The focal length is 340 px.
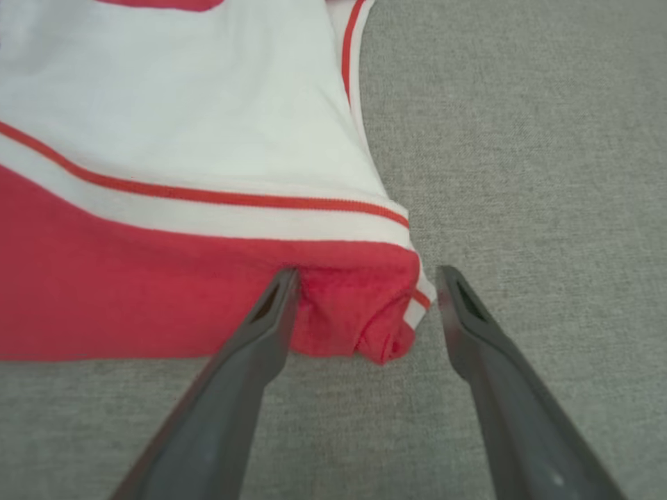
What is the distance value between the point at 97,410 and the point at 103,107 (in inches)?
4.06

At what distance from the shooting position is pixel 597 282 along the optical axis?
0.387 feet

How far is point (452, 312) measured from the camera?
0.086 meters

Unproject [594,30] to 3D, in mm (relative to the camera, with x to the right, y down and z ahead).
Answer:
(136, -115, 166)

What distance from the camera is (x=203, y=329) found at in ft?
0.351

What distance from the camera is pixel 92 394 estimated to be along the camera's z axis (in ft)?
0.337

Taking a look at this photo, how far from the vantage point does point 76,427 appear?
10.0 centimetres

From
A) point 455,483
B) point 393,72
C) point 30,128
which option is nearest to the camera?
point 455,483

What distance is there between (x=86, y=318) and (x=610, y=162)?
0.202 metres

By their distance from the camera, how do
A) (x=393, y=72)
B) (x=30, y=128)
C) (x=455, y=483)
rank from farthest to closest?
(x=393, y=72) > (x=30, y=128) > (x=455, y=483)

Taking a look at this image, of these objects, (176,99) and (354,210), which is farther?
(176,99)

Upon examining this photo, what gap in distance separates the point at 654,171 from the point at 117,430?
221mm

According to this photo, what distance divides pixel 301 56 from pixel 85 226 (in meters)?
0.099

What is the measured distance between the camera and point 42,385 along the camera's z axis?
0.338ft

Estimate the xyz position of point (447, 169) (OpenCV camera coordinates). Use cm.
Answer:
(4.4, -3.1, 13.0)

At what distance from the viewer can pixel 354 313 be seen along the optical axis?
0.334 feet

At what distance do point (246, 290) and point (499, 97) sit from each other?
0.132m

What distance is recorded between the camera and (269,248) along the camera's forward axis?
0.335 ft

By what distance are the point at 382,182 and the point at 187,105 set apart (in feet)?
0.254

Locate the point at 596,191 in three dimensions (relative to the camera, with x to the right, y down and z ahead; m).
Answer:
(0.106, -0.024, 0.130)

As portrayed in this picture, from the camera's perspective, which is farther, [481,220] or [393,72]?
[393,72]

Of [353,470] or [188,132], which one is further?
[188,132]

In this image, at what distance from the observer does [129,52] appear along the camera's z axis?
136 mm
